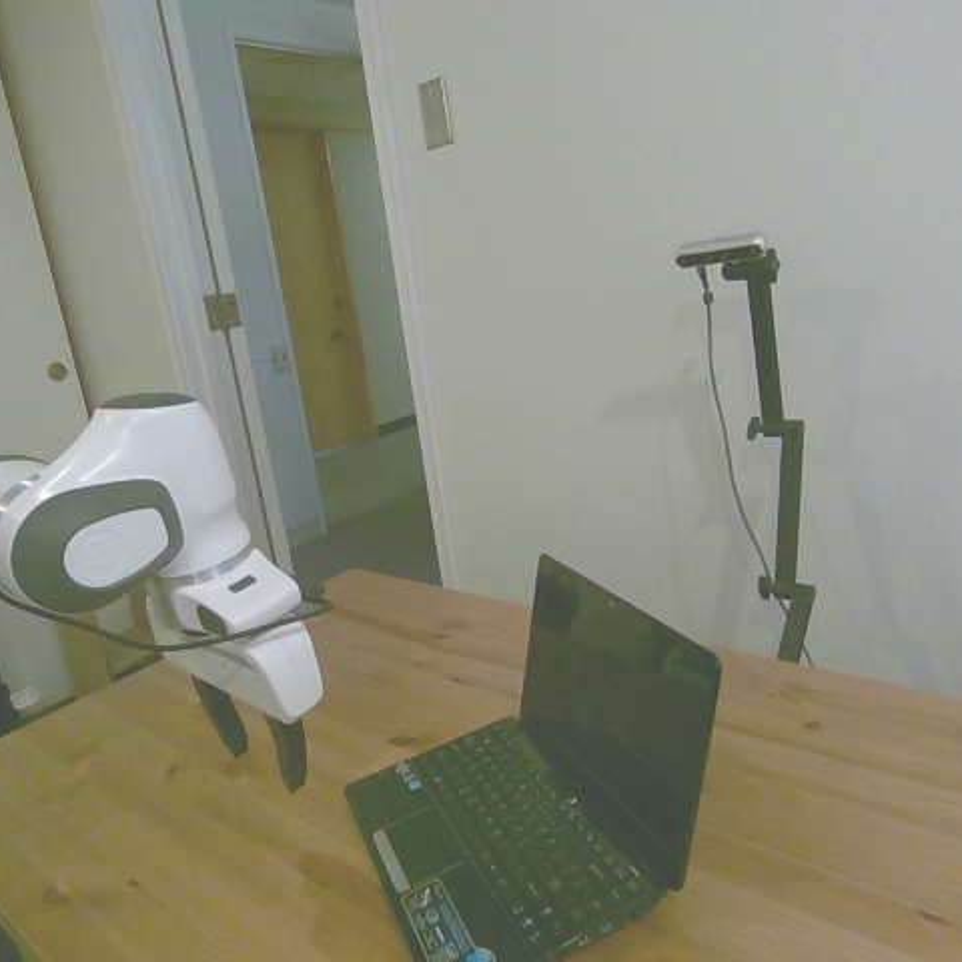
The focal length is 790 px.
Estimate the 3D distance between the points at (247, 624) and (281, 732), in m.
0.122
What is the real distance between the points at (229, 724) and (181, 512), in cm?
25.2
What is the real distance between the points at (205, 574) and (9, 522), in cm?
13.8
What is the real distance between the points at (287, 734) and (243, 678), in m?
0.065
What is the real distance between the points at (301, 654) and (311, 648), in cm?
1.0
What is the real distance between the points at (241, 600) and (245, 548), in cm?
5.2
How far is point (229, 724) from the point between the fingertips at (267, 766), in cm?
5.3
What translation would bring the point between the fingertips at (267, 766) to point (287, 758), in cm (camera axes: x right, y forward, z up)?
3.0, -5.1, 2.5
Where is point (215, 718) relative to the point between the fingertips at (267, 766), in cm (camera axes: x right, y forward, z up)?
-4.9, 0.6, 4.1
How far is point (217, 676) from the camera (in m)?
0.661
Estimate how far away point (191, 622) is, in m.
0.604
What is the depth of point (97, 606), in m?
0.534
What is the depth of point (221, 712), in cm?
71.8
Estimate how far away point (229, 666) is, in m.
0.638
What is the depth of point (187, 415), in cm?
58.1
